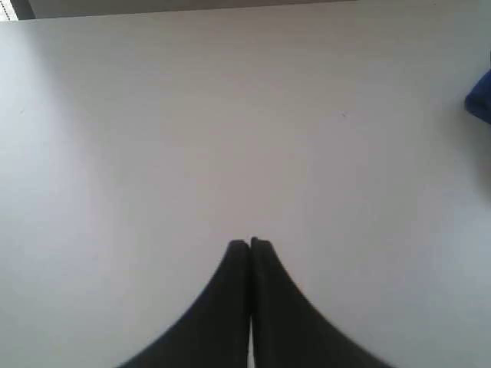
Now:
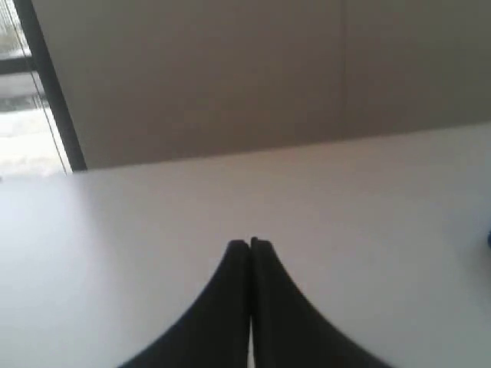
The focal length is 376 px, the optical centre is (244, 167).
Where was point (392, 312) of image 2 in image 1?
[359, 169]
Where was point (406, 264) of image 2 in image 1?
[379, 127]
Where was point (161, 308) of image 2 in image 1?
[123, 161]
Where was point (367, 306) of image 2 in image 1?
[335, 164]
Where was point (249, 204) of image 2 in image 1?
[220, 65]
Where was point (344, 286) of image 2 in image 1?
[314, 146]
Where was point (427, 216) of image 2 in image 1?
[407, 82]
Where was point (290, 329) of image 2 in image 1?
on the gripper
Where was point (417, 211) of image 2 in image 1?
[397, 78]
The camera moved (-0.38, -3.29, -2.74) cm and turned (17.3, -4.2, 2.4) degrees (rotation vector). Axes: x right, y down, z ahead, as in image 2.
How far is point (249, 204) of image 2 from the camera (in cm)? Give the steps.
Match in image 1: (220, 65)
Lens distortion: small
Corrected for the turn = (220, 65) rotated by (-17.3, 4.2, -2.4) degrees = (246, 182)
Shift in y = 182 - 204 = -22 px
Pixels from centre = 182 - 167 = 15 px
Depth = (focal length × move down - pixels from centre × move ahead) / shift = (376 × (-3.29) - 15 × (-2.74)) / (-22) = (-1237.04 - (-41.1)) / (-22) = -1195.94 / (-22) = 54.4 cm
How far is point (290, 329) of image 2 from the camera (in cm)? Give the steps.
Match in image 1: it moves with the camera, so can't triangulate
Estimated depth ≈ 7.0 cm
